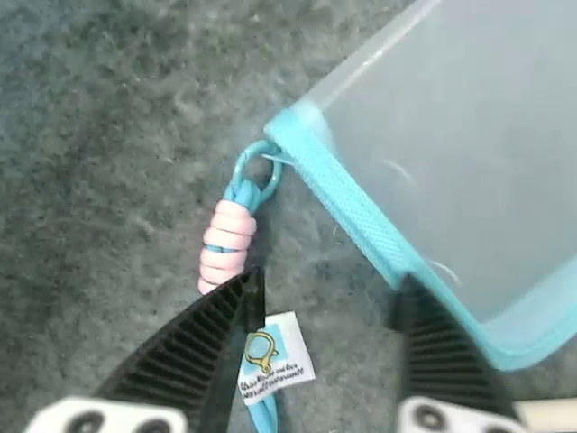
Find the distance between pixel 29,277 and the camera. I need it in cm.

15.2 cm

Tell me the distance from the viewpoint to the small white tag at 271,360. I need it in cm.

16.0 cm

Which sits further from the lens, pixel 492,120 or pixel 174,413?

pixel 492,120

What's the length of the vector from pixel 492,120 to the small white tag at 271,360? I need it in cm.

12.5 cm

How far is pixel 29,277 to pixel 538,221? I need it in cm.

19.5 cm

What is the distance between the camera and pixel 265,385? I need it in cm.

16.1 cm

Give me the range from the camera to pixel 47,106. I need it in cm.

14.6 cm

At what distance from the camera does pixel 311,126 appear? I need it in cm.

15.0 cm

